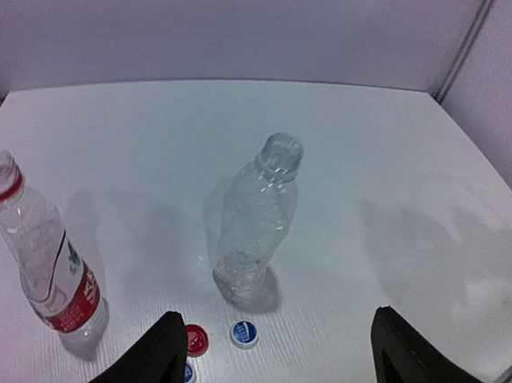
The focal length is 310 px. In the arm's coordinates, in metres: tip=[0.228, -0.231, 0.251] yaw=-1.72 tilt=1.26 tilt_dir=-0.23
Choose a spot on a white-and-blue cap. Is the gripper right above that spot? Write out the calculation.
White-and-blue cap: at (243, 334)
Where the gripper would land: (211, 380)
Offset right in the image ≈ 0.030 m
Offset up in the image ≈ 0.052 m
Image right, in the arm's axes = (cos(yaw), sin(yaw)) = (cos(-1.72), sin(-1.72)) = (-0.149, -0.989)
Image up, in the arm's axes = (-sin(yaw), cos(yaw)) = (0.989, -0.149)
Move = offset right × image right + offset up × image up = 0.030 × (-0.149, -0.989) + 0.052 × (0.989, -0.149) = (0.047, -0.037) m
Target = tip + move = (0.228, -0.231) + (0.047, -0.037) = (0.275, -0.268) m
Length of the move = √(0.047² + (-0.037)²) = 0.060 m
Lined up (within 0.02 m)? 0.060 ≥ 0.02, so no
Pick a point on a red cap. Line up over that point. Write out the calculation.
Red cap: at (196, 339)
Where the gripper would land: (211, 380)
Offset right in the image ≈ -0.019 m
Offset up in the image ≈ 0.043 m
Image right, in the arm's axes = (cos(yaw), sin(yaw)) = (cos(-1.72), sin(-1.72)) = (-0.149, -0.989)
Image up, in the arm's axes = (-sin(yaw), cos(yaw)) = (0.989, -0.149)
Move = offset right × image right + offset up × image up = -0.019 × (-0.149, -0.989) + 0.043 × (0.989, -0.149) = (0.045, 0.012) m
Target = tip + move = (0.228, -0.231) + (0.045, 0.012) = (0.273, -0.219) m
Length of the move = √(0.045² + 0.012²) = 0.047 m
Lined up before moving (within 0.02 m)? 0.047 ≥ 0.02, so no
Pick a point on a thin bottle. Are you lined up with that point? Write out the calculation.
Thin bottle: at (256, 223)
Where the gripper would land: (211, 380)
Offset right in the image ≈ 0.015 m
Offset up in the image ≈ 0.109 m
Image right, in the arm's axes = (cos(yaw), sin(yaw)) = (cos(-1.72), sin(-1.72)) = (-0.149, -0.989)
Image up, in the arm's axes = (-sin(yaw), cos(yaw)) = (0.989, -0.149)
Move = offset right × image right + offset up × image up = 0.015 × (-0.149, -0.989) + 0.109 × (0.989, -0.149) = (0.106, -0.031) m
Target = tip + move = (0.228, -0.231) + (0.106, -0.031) = (0.334, -0.262) m
Length of the move = √(0.106² + (-0.031)²) = 0.110 m
Lined up (within 0.02 m)? 0.110 ≥ 0.02, so no
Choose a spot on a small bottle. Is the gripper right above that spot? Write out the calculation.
Small bottle: at (44, 263)
Where the gripper would land: (211, 380)
Offset right in the image ≈ -0.142 m
Offset up in the image ≈ 0.044 m
Image right, in the arm's axes = (cos(yaw), sin(yaw)) = (cos(-1.72), sin(-1.72)) = (-0.149, -0.989)
Image up, in the arm's axes = (-sin(yaw), cos(yaw)) = (0.989, -0.149)
Move = offset right × image right + offset up × image up = -0.142 × (-0.149, -0.989) + 0.044 × (0.989, -0.149) = (0.065, 0.134) m
Target = tip + move = (0.228, -0.231) + (0.065, 0.134) = (0.293, -0.097) m
Length of the move = √(0.065² + 0.134²) = 0.149 m
Lined up (within 0.02 m)? 0.149 ≥ 0.02, so no
